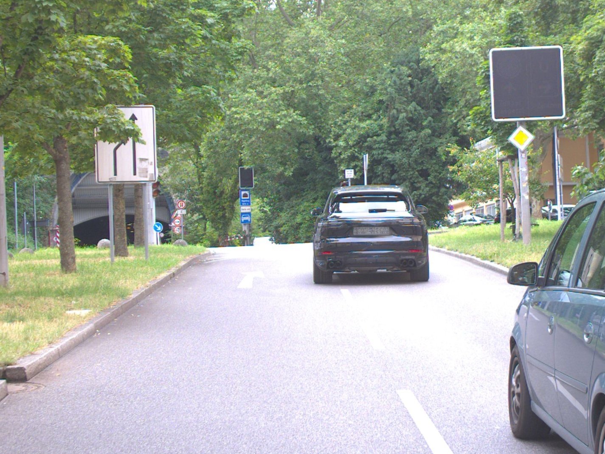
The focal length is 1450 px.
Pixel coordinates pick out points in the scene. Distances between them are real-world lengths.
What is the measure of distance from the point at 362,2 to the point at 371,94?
4643 mm

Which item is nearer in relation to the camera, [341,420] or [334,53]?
[341,420]

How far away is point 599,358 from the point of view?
6.84 metres

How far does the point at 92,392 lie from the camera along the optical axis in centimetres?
1136

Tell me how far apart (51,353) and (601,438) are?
7352 millimetres

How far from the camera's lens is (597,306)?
7083 millimetres

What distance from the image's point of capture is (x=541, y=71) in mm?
30592

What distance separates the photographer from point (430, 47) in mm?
70801

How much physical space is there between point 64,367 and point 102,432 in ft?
11.9

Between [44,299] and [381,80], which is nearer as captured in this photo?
[44,299]

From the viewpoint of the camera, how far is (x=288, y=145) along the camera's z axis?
246 feet

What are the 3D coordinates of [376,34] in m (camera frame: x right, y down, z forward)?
(3.74, -9.66, 73.28)

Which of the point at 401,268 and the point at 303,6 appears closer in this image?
the point at 401,268

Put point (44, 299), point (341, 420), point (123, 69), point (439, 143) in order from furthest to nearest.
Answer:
1. point (439, 143)
2. point (123, 69)
3. point (44, 299)
4. point (341, 420)

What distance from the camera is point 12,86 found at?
1845cm

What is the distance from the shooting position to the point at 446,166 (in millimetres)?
68237

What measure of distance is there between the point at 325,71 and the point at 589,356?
6316 centimetres

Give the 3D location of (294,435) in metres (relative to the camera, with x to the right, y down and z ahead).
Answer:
(-0.06, 1.33, 9.37)

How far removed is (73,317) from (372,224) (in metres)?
8.08

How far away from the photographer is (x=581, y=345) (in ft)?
23.5

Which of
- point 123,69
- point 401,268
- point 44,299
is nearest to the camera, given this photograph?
point 44,299

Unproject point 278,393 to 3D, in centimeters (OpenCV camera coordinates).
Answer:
(-19, 130, 1152)

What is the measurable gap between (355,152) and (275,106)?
14.8ft
